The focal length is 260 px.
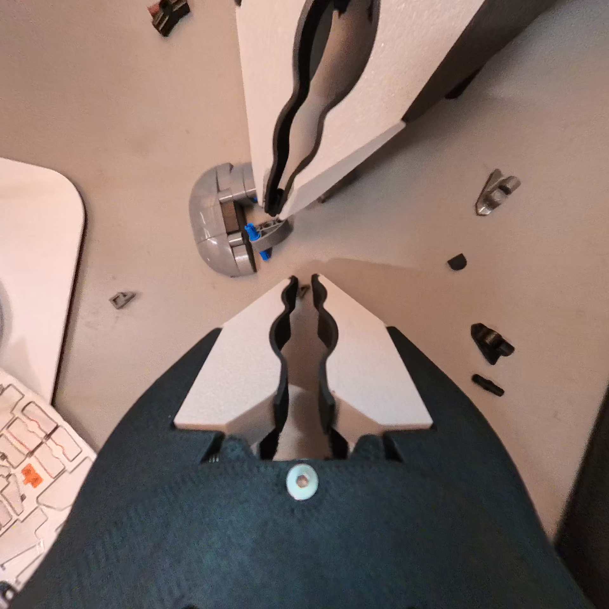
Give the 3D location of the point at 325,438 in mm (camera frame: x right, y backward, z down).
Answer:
(13, -158, 83)

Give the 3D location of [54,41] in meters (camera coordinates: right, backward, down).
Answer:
(-0.160, -0.163, -0.168)

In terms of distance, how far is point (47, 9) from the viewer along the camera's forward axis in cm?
16.2

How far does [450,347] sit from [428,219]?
0.245 feet

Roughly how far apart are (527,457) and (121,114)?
1.048ft

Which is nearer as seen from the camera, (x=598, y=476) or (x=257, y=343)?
(x=257, y=343)

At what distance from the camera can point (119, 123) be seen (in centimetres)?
16.2

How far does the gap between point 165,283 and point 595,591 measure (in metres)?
0.289

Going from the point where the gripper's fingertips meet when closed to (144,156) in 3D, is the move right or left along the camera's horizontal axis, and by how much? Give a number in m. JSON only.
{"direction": "left", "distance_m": 0.101}

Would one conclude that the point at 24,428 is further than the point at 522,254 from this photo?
Yes

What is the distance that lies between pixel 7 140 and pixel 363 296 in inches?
10.08

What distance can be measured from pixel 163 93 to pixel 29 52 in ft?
0.319

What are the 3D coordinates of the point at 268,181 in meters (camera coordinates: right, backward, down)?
(-0.015, -0.109, -0.052)

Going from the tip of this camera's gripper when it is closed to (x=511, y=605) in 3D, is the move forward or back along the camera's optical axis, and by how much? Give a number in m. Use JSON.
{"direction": "back", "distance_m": 0.115}

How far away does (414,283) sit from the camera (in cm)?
14.8

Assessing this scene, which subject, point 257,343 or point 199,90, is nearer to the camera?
point 257,343

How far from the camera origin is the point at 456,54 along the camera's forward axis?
0.233 ft

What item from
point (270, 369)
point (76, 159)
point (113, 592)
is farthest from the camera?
point (76, 159)

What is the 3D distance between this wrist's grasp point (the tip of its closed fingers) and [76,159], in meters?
0.169

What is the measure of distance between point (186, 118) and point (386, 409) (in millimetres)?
193

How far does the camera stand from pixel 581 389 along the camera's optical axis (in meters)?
0.140

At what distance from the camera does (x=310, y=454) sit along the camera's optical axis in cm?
16.0

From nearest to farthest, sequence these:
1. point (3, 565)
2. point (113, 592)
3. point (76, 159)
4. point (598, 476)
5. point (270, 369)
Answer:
point (113, 592) < point (270, 369) < point (598, 476) < point (76, 159) < point (3, 565)

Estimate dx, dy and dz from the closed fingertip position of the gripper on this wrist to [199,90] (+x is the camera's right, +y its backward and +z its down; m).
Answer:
(-0.064, -0.004, -0.114)

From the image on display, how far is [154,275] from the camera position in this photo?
0.165 metres

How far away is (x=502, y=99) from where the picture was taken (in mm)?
138

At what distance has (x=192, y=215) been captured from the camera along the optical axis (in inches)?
6.00
